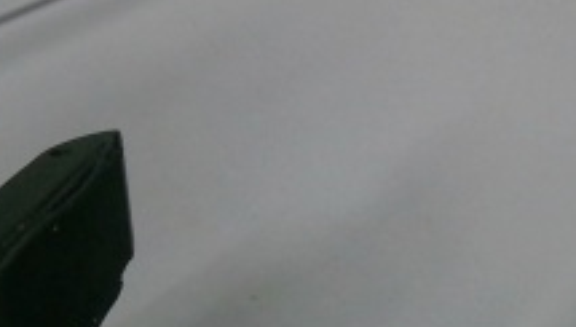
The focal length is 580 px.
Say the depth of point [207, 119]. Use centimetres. about 15.8 centimetres
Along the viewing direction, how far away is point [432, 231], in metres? about 0.144 metres
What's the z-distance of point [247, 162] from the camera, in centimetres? about 15.2 centimetres
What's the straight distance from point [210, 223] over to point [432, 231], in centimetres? about 5.5 centimetres
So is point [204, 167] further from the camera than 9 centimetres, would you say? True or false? true
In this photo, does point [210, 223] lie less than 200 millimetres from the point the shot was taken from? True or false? true
